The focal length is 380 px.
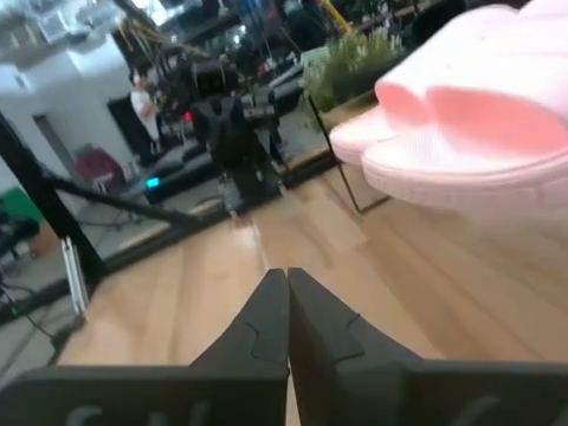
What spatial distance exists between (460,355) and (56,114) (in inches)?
222.66

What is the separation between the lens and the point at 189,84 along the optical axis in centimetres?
60.1

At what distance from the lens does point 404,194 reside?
18.1 cm

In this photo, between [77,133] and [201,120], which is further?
[77,133]

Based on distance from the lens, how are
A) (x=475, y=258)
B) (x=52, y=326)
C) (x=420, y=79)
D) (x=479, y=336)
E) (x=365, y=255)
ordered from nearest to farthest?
1. (x=420, y=79)
2. (x=479, y=336)
3. (x=475, y=258)
4. (x=365, y=255)
5. (x=52, y=326)

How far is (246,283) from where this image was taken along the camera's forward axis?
1.673 ft

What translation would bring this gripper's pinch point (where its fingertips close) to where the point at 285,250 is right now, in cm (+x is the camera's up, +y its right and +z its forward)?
(-3.4, 0.0, 43.9)

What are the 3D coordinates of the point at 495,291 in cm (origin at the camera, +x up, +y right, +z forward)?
(-6.5, 17.4, 33.2)

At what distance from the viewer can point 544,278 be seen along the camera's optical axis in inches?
12.75

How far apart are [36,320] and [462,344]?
0.767 m

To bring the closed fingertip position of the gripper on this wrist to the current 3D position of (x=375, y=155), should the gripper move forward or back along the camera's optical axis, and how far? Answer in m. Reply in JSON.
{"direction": "forward", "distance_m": 0.096}

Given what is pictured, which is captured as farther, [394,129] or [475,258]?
[475,258]

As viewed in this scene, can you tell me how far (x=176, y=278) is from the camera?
61.7 cm

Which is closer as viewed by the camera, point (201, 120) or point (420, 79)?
point (420, 79)

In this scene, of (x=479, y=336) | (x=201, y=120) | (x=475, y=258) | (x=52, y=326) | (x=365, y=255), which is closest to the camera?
(x=479, y=336)

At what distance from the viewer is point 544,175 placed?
0.149 m

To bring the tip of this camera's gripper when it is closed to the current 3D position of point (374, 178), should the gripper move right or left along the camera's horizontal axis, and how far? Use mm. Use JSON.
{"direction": "right", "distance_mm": 44}

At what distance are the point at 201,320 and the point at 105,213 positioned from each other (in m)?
0.389

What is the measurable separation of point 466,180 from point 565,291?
0.213m

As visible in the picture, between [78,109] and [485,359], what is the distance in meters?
5.583

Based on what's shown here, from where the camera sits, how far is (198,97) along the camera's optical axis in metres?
0.581

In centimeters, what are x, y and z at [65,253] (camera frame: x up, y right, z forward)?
(-7.9, -42.4, 70.8)

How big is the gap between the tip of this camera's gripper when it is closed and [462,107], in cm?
14.3

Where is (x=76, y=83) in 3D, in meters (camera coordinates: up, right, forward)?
(1.684, -2.699, 4.760)

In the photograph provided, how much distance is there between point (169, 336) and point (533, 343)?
0.375 m

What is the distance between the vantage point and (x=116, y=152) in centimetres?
509.8

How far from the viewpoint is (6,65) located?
4489mm
